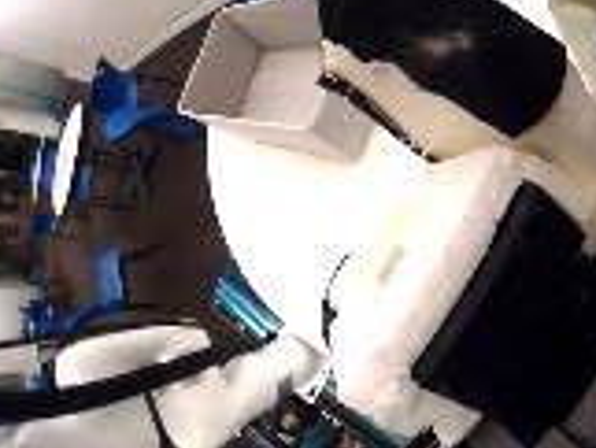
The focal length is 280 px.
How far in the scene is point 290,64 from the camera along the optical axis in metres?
0.557

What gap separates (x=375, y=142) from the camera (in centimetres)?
44.6

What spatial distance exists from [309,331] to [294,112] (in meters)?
0.421

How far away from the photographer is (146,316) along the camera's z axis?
239.1cm

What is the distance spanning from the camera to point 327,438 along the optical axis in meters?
0.552

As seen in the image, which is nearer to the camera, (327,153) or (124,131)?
(327,153)

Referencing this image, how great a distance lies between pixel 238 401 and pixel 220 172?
1.657 ft

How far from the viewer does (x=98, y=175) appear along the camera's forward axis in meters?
3.477

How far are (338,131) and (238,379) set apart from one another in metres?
0.379

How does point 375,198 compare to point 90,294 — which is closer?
point 375,198

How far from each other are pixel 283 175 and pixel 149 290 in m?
2.369

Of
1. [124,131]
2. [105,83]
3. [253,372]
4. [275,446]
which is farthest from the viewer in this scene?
[105,83]

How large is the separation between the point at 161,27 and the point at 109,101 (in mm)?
2068

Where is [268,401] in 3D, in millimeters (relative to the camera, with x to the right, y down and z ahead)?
(-46, 263, 365)

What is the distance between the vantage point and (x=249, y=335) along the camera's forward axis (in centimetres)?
64.7

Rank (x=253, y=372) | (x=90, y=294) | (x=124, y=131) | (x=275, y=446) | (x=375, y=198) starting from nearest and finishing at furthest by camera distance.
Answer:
(x=253, y=372) → (x=375, y=198) → (x=275, y=446) → (x=124, y=131) → (x=90, y=294)

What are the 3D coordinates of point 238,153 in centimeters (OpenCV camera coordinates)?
(-13.8, -16.4, 63.2)

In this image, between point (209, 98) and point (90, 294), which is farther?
point (90, 294)

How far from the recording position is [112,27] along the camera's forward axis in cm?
263.3

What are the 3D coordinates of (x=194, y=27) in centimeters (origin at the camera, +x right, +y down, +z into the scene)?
(-119.5, -224.1, 268.0)

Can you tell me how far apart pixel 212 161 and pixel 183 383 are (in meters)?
0.527

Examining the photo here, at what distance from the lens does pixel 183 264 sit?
6.943 ft

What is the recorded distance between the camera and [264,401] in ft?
1.179
